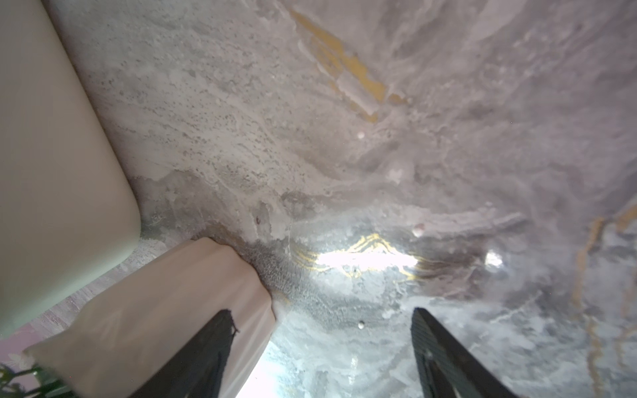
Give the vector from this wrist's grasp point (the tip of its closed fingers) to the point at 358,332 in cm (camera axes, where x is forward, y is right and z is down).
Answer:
(3.2, 2.2, 2.3)

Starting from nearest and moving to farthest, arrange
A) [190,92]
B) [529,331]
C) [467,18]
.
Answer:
[467,18]
[529,331]
[190,92]

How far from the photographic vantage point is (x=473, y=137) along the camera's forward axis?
0.077 metres

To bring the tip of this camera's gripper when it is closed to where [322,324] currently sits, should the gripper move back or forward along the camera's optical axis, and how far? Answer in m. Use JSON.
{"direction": "forward", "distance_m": 0.042}

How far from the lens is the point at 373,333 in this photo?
0.123 m

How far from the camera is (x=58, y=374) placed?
0.080m

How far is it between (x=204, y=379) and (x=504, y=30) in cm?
14.6

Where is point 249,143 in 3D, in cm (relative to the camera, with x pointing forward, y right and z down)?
(11.4, -3.5, -2.5)

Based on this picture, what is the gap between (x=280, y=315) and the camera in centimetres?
14.9

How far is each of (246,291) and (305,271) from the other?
3.8 cm

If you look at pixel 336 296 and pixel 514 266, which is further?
pixel 336 296

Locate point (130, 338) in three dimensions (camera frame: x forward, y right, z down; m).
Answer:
(0.091, -0.077, 0.054)

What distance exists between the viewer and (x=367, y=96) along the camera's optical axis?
86mm

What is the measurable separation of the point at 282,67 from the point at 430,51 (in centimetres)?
5.7

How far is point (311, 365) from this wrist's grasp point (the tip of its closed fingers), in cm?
8.3

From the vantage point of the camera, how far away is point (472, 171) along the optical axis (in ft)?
0.265

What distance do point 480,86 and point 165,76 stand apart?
14.6 cm

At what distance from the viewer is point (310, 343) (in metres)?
0.146

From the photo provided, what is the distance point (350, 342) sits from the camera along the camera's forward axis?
13.2 cm

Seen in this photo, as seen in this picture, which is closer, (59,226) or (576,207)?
(576,207)

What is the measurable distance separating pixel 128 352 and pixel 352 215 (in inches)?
4.10

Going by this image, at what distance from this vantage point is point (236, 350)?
0.383 ft

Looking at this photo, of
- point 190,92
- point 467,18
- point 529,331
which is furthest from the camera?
point 190,92

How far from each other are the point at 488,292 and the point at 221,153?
140 mm

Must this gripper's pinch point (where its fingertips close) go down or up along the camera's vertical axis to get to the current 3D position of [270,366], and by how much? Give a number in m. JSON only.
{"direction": "down", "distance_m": 0.075}

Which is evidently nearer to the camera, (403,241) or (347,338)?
(403,241)

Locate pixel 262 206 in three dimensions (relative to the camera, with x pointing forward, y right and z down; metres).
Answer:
(0.124, -0.031, 0.006)
